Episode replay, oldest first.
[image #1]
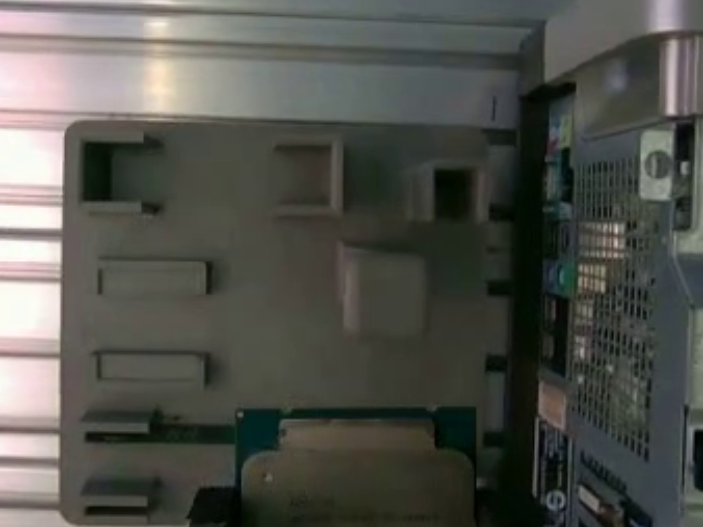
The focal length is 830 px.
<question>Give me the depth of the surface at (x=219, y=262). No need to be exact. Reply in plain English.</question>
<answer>In camera coordinates, the surface at (x=219, y=262) has a depth of 418mm.</answer>
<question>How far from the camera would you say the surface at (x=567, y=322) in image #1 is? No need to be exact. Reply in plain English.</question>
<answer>The z-distance from the camera to the surface at (x=567, y=322) in image #1 is 389mm.</answer>
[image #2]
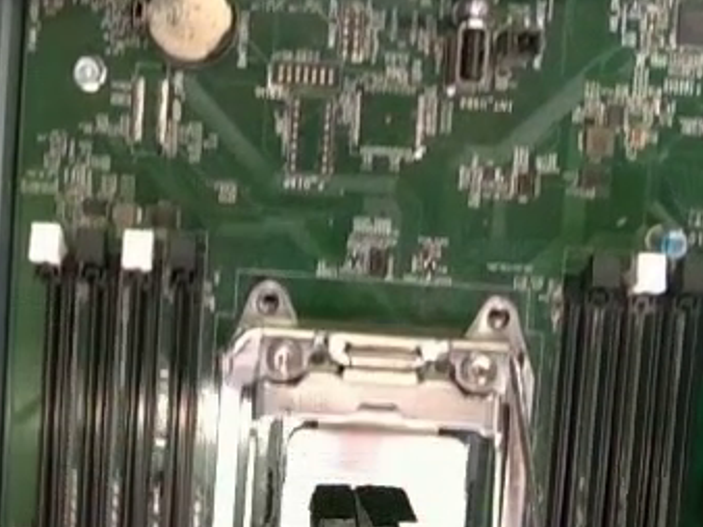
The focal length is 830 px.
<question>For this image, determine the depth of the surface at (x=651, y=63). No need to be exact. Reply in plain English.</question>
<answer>The distance between the lens and the surface at (x=651, y=63) is 204mm.</answer>
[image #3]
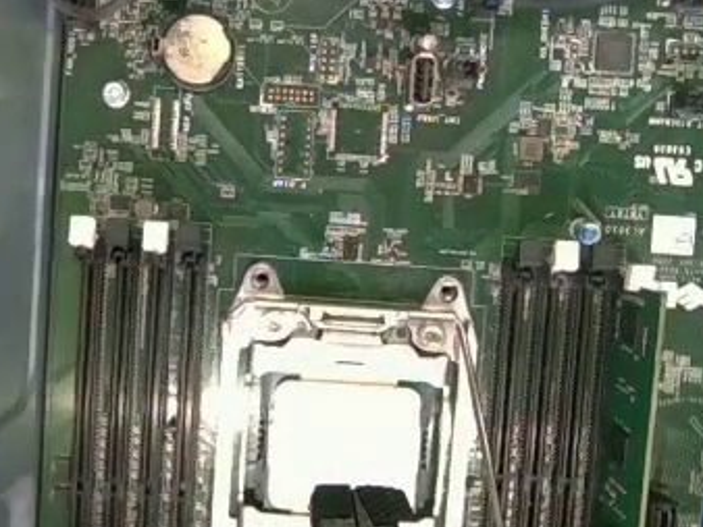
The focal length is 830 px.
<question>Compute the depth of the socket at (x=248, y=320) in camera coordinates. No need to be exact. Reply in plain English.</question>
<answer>The estimated depth of the socket at (x=248, y=320) from the camera is 249mm.</answer>
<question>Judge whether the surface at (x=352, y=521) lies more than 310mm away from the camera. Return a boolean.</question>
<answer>False</answer>
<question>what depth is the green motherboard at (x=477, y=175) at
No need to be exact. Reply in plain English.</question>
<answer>In camera coordinates, the green motherboard at (x=477, y=175) has a depth of 250mm.</answer>
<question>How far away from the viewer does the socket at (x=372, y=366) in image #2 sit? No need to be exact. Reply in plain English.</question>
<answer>Seen from the camera, the socket at (x=372, y=366) in image #2 lies at a depth of 201mm.</answer>
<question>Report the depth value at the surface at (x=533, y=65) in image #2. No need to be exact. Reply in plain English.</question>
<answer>The surface at (x=533, y=65) in image #2 appears at a camera distance of 202mm.</answer>
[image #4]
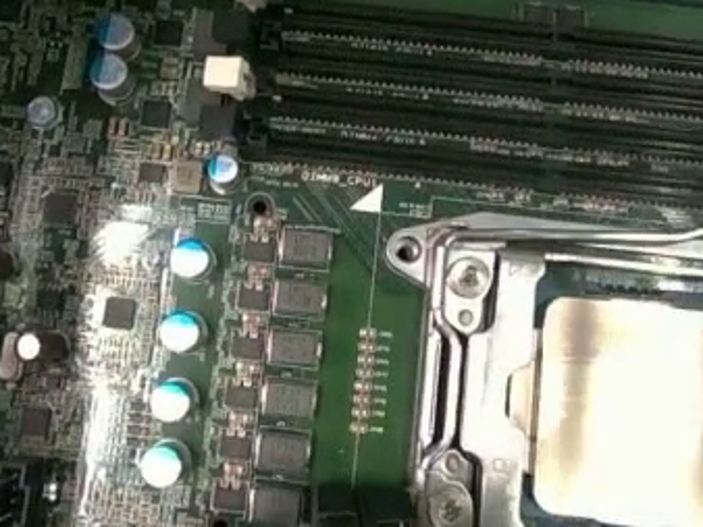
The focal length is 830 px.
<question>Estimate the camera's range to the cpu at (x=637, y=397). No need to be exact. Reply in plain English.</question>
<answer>The distance from the camera to the cpu at (x=637, y=397) is 171mm.</answer>
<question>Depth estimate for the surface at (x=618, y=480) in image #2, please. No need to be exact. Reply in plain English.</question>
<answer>The distance between the lens and the surface at (x=618, y=480) in image #2 is 212mm.</answer>
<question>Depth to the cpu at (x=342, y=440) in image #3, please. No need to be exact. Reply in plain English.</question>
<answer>From the lens, the cpu at (x=342, y=440) in image #3 is about 248mm away.</answer>
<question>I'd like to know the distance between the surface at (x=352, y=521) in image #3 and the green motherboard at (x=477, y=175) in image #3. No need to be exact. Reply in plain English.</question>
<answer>The distance from the surface at (x=352, y=521) in image #3 to the green motherboard at (x=477, y=175) in image #3 is 135mm.</answer>
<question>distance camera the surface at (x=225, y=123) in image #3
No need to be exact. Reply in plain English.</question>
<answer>The estimated depth of the surface at (x=225, y=123) in image #3 from the camera is 244mm.</answer>
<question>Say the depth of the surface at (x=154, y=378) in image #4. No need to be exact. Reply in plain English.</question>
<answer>The camera sees the surface at (x=154, y=378) in image #4 at a depth of 174mm.</answer>
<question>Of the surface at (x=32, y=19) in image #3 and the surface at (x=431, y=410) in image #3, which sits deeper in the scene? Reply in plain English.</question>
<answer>Out of the surface at (x=32, y=19) in image #3 and the surface at (x=431, y=410) in image #3, the one further from the camera is the surface at (x=431, y=410) in image #3.</answer>
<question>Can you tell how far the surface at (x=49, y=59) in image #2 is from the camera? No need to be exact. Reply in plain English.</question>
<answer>The surface at (x=49, y=59) in image #2 lies at roughly 194mm from the camera.</answer>
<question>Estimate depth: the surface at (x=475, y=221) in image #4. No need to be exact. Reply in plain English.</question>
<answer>From where the picture was taken, the surface at (x=475, y=221) in image #4 is about 180mm away.</answer>
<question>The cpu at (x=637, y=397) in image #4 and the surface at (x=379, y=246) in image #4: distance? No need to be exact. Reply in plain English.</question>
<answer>The straight-line distance between the cpu at (x=637, y=397) in image #4 and the surface at (x=379, y=246) in image #4 is 60mm.</answer>
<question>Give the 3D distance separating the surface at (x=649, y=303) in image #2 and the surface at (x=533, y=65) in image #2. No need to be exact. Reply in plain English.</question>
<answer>The straight-line distance between the surface at (x=649, y=303) in image #2 and the surface at (x=533, y=65) in image #2 is 63mm.</answer>
